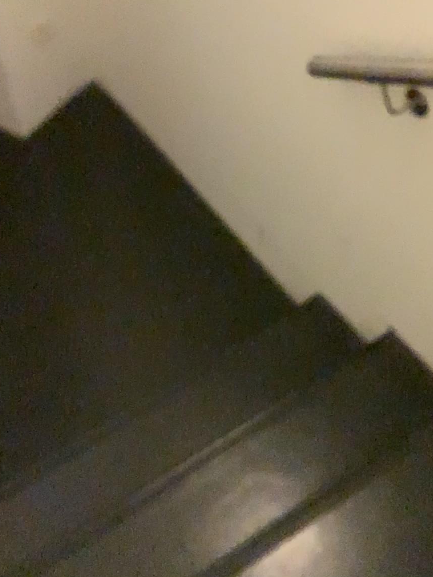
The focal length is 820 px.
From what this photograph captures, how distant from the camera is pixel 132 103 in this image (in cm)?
290

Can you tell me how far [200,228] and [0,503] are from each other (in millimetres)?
1094

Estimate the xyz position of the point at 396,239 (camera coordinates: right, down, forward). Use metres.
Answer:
(0.41, -0.11, 1.83)

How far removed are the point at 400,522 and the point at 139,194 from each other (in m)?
1.55

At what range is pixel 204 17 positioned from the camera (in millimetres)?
2074

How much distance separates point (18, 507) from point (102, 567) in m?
0.35

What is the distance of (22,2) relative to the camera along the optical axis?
2613mm

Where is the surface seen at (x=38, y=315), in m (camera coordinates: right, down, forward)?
(-0.55, 0.08, 2.51)

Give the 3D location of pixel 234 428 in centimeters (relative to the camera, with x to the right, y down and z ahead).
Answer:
(4, 33, 193)

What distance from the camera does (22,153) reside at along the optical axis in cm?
291

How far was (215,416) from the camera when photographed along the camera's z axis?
207cm

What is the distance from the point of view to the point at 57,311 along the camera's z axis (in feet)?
8.27

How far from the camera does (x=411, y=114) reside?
1.54m

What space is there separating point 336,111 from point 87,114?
1449 millimetres

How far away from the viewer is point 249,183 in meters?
2.36

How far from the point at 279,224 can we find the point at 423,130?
2.72 ft

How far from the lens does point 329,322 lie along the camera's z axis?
2.25m
